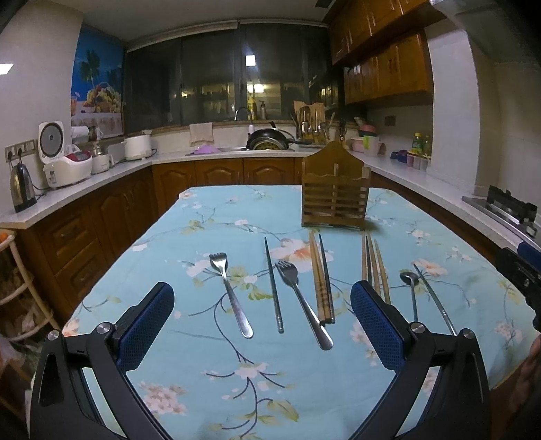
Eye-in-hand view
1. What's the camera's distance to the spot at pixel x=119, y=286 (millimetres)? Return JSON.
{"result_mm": 254}
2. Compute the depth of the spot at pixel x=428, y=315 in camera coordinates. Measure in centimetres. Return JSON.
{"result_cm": 20.7}
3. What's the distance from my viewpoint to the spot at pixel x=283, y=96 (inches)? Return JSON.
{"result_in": 73.2}
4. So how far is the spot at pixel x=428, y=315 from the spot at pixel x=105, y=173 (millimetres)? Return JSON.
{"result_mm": 1549}
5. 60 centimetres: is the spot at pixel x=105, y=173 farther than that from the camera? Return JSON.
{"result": true}
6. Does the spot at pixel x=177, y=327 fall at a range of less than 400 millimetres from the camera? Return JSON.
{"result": true}
